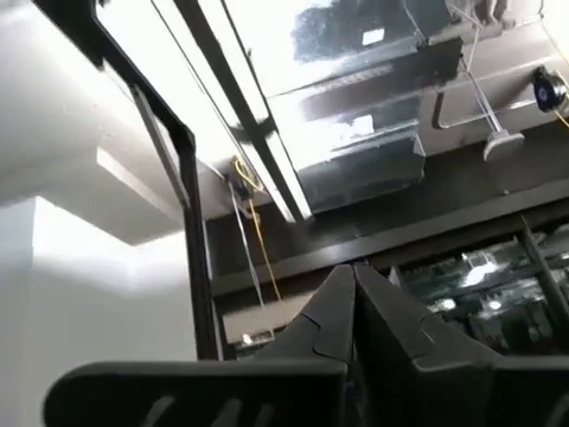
Question: Please report the distance between the lens and the spot at (x=16, y=275). Tell me briefly.
Answer: Maybe 3.13 m.

Question: Tell me the distance from the viewpoint to the spot at (x=154, y=221). Tell me briefly.
Answer: Roughly 3.94 m.

Question: is the spot at (x=190, y=152) closer than 0.44 m to the camera
Answer: no

Question: distance from camera to the spot at (x=59, y=234)? Answer in a sentence.
Answer: It's roughly 3.56 m from the lens.

Question: How much is the distance from the spot at (x=341, y=122) to the spot at (x=16, y=275)? Answer in a sentence.
Answer: The distance is about 2.74 m.

Question: Which is the far one, the spot at (x=49, y=32) or the spot at (x=341, y=122)? Answer in a sentence.
Answer: That would be the spot at (x=341, y=122).

